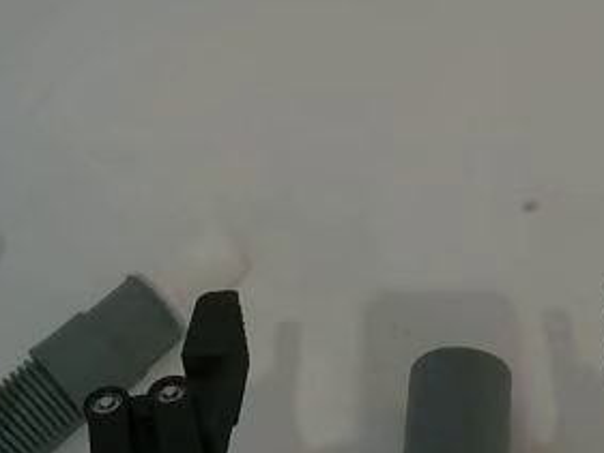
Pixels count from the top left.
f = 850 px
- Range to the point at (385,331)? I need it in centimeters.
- ~26.8 cm
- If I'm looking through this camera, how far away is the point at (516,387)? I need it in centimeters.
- ~24.8 cm
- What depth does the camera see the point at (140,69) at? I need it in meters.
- ~0.375 m
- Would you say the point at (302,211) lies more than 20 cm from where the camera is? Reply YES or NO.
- YES
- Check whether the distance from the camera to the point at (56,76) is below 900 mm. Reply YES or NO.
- YES
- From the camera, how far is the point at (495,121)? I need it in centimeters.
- ~31.5 cm
